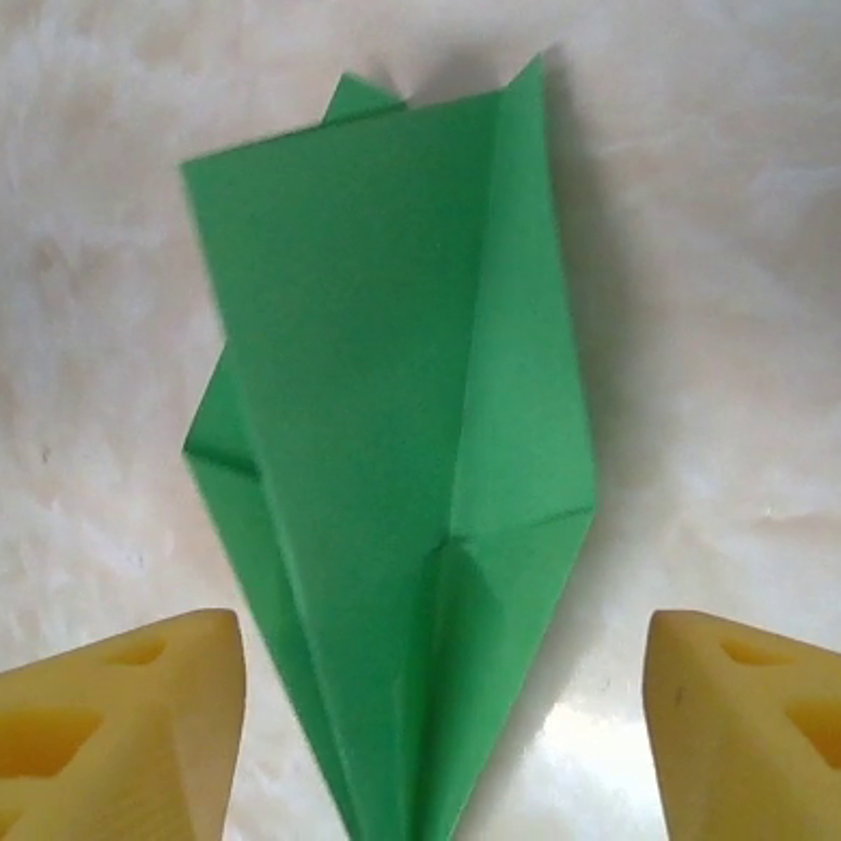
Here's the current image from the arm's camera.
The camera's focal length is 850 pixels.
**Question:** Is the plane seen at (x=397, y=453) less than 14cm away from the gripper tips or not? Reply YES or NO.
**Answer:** YES.

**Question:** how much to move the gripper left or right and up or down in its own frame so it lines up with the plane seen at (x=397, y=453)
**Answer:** Left 0.9cm, down 3.1cm.

